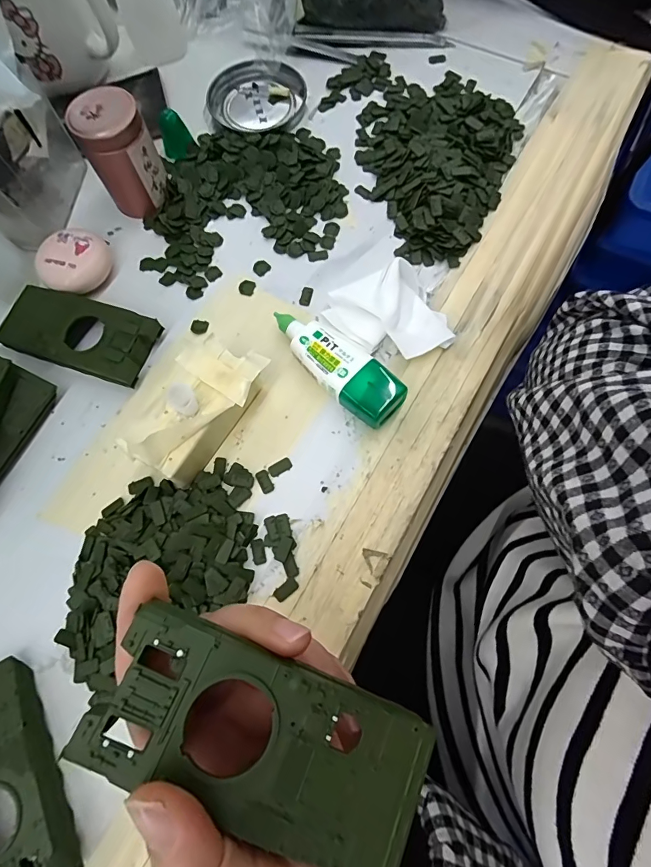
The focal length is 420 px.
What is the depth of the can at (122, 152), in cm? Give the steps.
Opposite edges: (85, 91), (158, 208)
Physical size: about 9.5 cm
Apparent size = sqrt((158 - 85)^2 + (208 - 91)^2) = 138 px
Distance = focal length * physical size / apparent size = 420 * 9.5 / 138 = 28.9 cm
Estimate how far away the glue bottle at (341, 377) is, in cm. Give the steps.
Opposite edges: (275, 312), (389, 417)
Physical size: about 9.7 cm
Apparent size = sqrt((389 - 275)^2 + (417 - 312)^2) = 155 px
Distance = focal length * physical size / apparent size = 420 * 9.7 / 155 = 26.3 cm
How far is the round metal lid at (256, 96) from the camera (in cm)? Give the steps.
Opposite edges: (205, 96), (307, 96)
Physical size: about 8.5 cm
Apparent size = 307 - 205 = 102 px
Distance = focal length * physical size / apparent size = 420 * 8.5 / 102 = 35.0 cm
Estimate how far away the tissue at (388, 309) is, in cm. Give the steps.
Opposite edges: (324, 320), (416, 272)
Physical size: about 6.7 cm
Apparent size = sqrt((416 - 324)^2 + (320 - 272)^2) = 104 px
Distance = focal length * physical size / apparent size = 420 * 6.7 / 104 = 27.1 cm
